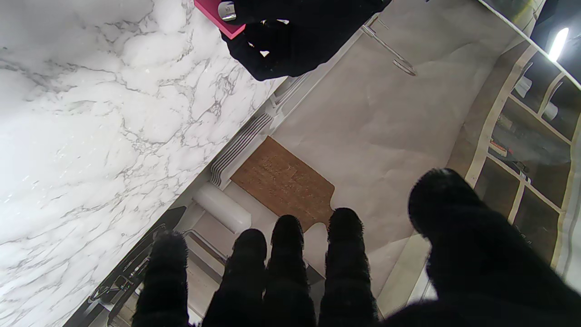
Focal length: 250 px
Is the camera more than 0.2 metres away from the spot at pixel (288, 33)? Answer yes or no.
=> yes
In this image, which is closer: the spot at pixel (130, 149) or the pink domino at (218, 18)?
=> the pink domino at (218, 18)
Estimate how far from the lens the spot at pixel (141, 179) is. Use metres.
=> 0.357 metres
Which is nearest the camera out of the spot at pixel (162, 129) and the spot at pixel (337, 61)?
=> the spot at pixel (162, 129)
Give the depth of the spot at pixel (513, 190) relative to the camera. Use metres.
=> 0.757 metres
